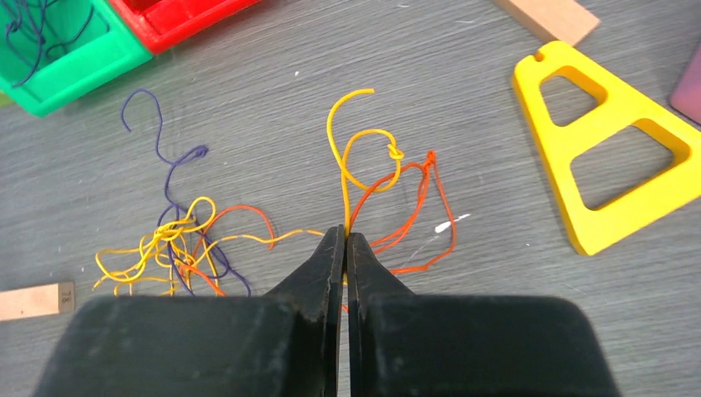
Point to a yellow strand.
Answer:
(345,155)

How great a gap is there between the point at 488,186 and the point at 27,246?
0.401 m

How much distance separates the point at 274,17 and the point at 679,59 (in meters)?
0.286

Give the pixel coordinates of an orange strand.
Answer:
[419,203]

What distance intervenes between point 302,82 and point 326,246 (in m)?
0.192

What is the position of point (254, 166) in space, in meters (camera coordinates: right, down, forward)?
(-0.078, -0.026, 0.282)

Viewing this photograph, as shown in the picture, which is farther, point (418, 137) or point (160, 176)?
point (160, 176)

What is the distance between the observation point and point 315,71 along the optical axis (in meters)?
0.279

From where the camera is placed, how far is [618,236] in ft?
0.677

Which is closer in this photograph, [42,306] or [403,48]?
[403,48]

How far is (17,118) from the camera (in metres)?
0.344

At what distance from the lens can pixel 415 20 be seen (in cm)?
26.5

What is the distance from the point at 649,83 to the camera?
0.225 meters

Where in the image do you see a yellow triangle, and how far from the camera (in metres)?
(552, 141), 0.220 metres

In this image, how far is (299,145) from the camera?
275mm

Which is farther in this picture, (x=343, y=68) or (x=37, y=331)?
(x=37, y=331)

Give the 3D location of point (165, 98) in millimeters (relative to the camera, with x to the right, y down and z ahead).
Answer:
(-162, -88, 308)

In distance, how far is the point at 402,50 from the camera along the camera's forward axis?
0.265 m

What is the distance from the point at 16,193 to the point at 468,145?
1.335ft

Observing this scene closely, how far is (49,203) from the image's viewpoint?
32.3 cm
